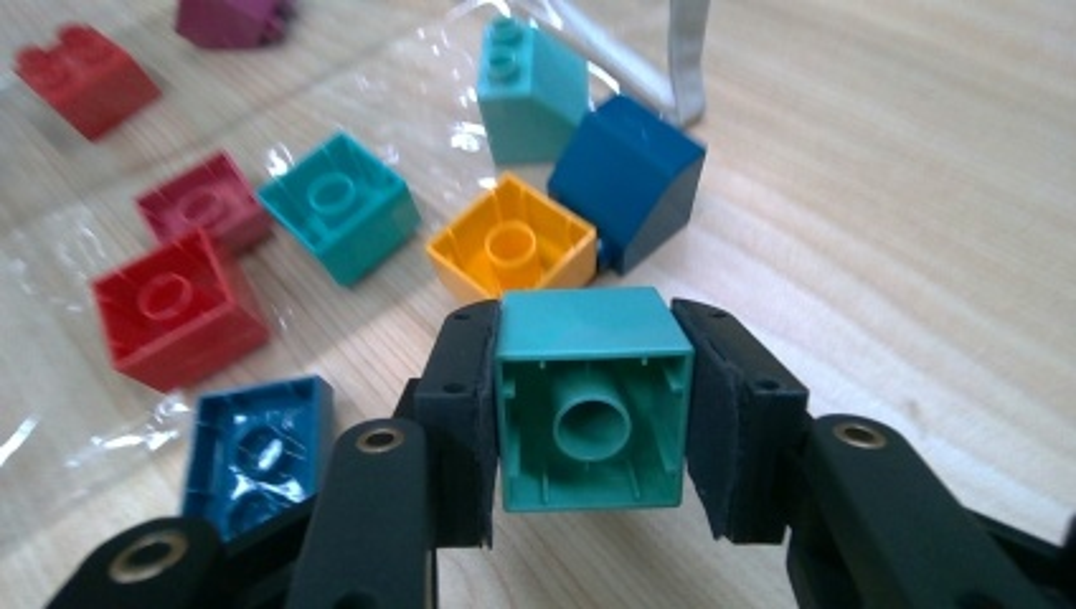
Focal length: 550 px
2 cm of clearance, enough for the small teal hollow plastic brick @ column 341, row 201? (Y/N)
=> N
Find the depth of the small teal hollow plastic brick @ column 341, row 201. Use cm.
=> 16
